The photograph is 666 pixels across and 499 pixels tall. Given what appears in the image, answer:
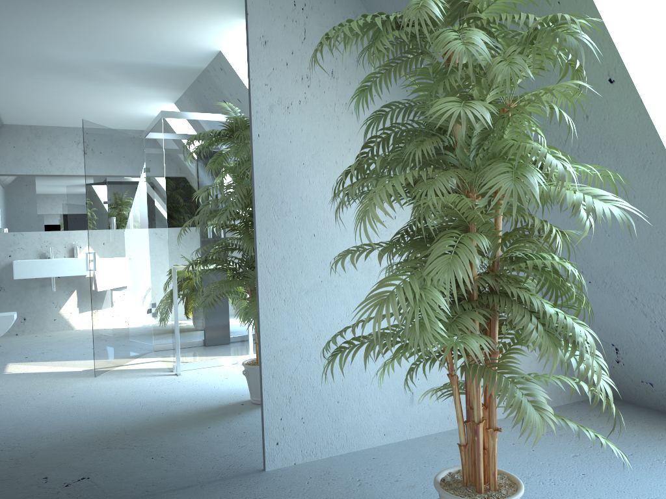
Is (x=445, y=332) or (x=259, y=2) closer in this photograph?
(x=445, y=332)

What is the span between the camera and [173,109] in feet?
8.11

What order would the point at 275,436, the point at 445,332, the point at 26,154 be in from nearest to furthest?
the point at 445,332 → the point at 26,154 → the point at 275,436

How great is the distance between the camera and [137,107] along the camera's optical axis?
7.89 ft

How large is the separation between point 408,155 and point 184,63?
49.5 inches

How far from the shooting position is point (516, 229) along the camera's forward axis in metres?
1.90

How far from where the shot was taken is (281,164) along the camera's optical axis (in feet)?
8.76

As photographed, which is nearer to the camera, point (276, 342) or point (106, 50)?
point (106, 50)

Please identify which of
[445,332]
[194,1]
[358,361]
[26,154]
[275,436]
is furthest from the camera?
[358,361]

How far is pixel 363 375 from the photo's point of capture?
2871 millimetres

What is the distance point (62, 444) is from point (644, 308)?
269 cm

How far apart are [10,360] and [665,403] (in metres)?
3.26

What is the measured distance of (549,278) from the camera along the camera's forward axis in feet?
5.73

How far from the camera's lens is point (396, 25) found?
71.2 inches

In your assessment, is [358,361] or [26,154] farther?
[358,361]

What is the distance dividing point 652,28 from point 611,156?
1.62 feet

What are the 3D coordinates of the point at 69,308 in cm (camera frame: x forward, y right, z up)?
(230, -105, -23)

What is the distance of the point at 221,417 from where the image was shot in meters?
2.58

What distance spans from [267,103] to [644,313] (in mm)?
2086

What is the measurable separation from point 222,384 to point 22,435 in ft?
2.62

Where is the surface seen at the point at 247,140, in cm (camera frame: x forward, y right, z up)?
(261, -39, 49)

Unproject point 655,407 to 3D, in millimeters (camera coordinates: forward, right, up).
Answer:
(3299, 1843, -902)

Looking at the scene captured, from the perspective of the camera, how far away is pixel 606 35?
79.4 inches
